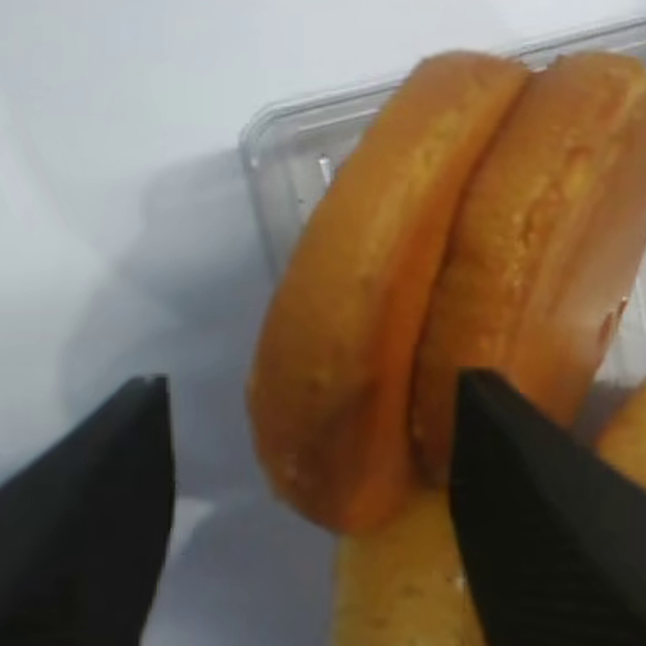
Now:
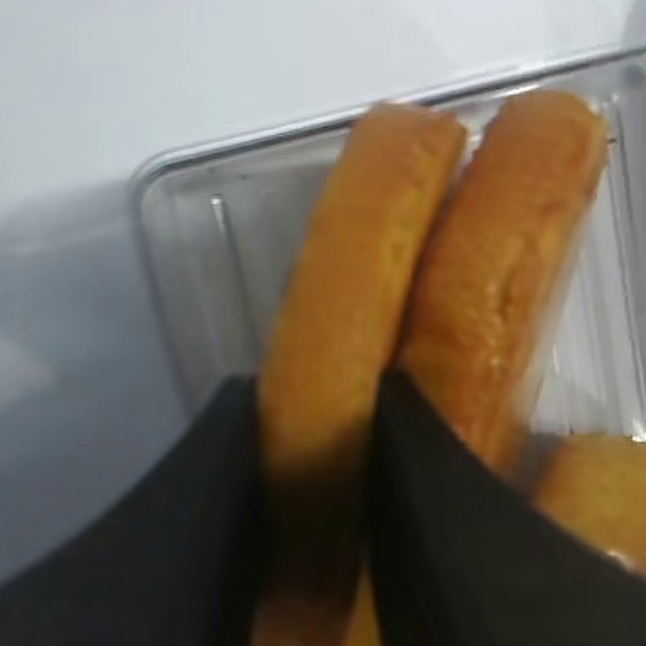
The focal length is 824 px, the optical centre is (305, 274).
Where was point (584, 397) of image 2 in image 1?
out of view
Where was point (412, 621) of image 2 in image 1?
on the gripper
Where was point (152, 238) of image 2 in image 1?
[267, 196]
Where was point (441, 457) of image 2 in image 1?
on the gripper
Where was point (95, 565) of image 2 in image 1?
on the gripper
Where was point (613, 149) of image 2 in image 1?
out of view
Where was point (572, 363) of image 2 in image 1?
out of view
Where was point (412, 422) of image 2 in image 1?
on the gripper
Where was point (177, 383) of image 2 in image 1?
hidden
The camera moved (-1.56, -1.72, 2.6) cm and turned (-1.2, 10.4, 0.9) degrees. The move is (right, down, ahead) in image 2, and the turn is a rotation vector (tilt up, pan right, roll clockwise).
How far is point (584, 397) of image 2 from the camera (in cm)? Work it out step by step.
Same point in image 1: out of view, so can't triangulate
Depth by eye: about 22.1 cm
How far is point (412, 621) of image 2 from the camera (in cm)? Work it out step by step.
Same point in image 1: it moves with the camera, so can't triangulate
Depth by eye: about 8.1 cm
